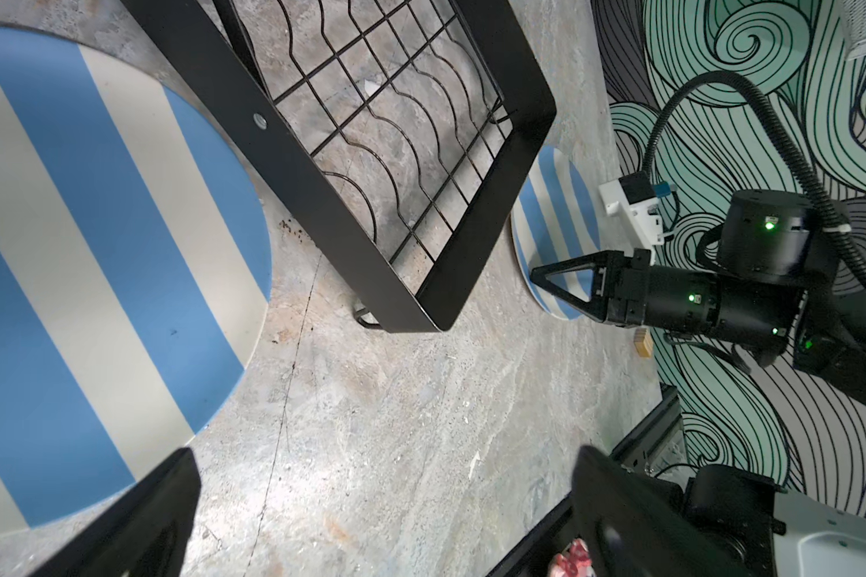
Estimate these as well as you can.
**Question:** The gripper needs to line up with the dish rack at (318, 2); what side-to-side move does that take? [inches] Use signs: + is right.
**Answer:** -1.8

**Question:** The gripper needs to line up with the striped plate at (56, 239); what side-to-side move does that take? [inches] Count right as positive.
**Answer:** -6.0

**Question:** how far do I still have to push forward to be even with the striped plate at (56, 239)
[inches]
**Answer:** 4.1

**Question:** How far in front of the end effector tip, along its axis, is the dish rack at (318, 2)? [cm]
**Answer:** 26.4

